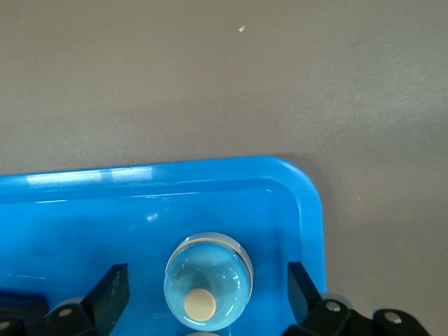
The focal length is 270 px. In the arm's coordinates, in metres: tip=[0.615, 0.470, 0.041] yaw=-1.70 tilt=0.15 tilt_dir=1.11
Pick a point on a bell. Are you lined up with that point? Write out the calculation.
Bell: at (208, 282)
Where the gripper would land: (210, 262)
Gap right in the picture ≈ -0.001 m
Gap up in the picture ≈ -0.011 m
Picture right, in the arm's axes = (cos(yaw), sin(yaw)) = (cos(-1.70), sin(-1.70)) = (-0.129, -0.992)
Picture up, in the arm's axes = (-sin(yaw), cos(yaw)) = (0.992, -0.129)
Move = gap right · picture right + gap up · picture up = -0.001 · (-0.129, -0.992) + (-0.011) · (0.992, -0.129) = (-0.011, 0.002) m
Target = tip + move = (0.615, 0.470) + (-0.011, 0.002) = (0.604, 0.472) m
Distance to move = √((-0.011)² + 0.002²) = 0.011 m
Lined up (within 0.02 m)? 0.011 < 0.02, so yes
